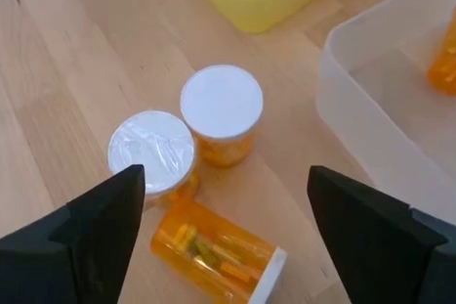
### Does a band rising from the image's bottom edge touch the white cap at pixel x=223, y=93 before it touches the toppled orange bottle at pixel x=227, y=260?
no

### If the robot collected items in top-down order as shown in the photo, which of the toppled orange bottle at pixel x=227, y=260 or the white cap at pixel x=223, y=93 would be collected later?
the toppled orange bottle

